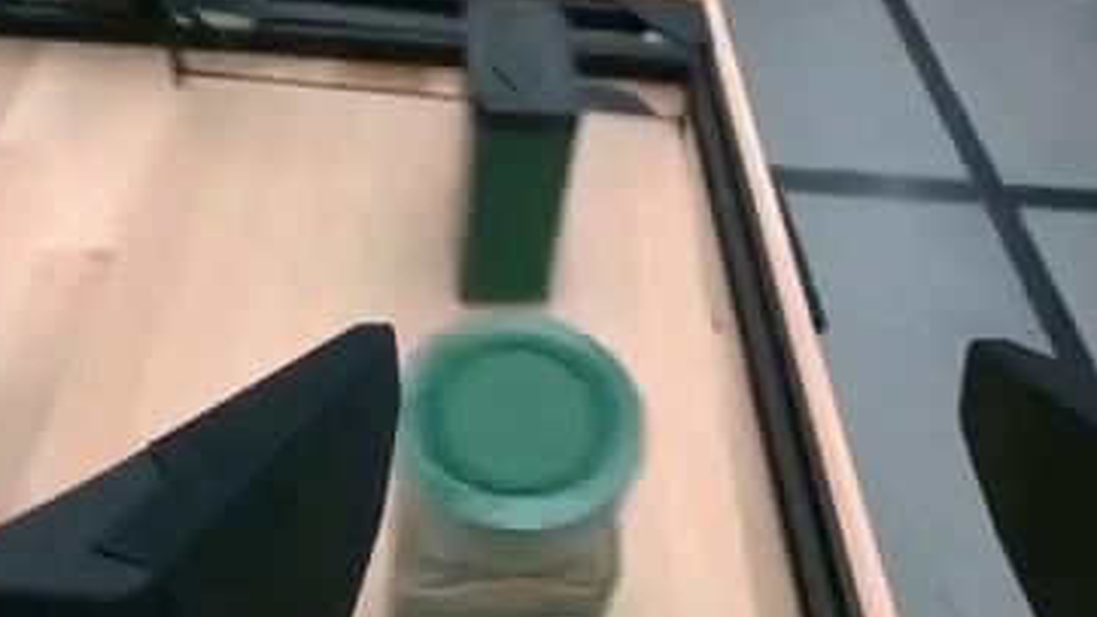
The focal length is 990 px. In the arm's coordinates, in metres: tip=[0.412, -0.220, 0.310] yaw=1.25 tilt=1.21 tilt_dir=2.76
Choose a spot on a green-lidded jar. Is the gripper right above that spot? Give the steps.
Green-lidded jar: pixel (508, 475)
Going straight down, the gripper lands: below the picture
Gap right in the picture ≈ -0.016 m
Gap up in the picture ≈ 0.022 m
Picture right, in the arm's axes = (cos(yaw), sin(yaw)) = (cos(1.25), sin(1.25)) = (0.315, 0.949)
Picture up, in the arm's axes = (-sin(yaw), cos(yaw)) = (-0.949, 0.315)
Move = gap right × picture right + gap up × picture up = -0.016 × (0.315, 0.949) + 0.022 × (-0.949, 0.315) = (-0.026, -0.008) m
Target = tip + move = (0.412, -0.220) + (-0.026, -0.008) = (0.386, -0.228) m
Length of the move = √((-0.026)² + (-0.008)²) = 0.027 m
Lined up (within 0.02 m)? 0.027 ≥ 0.02, so no
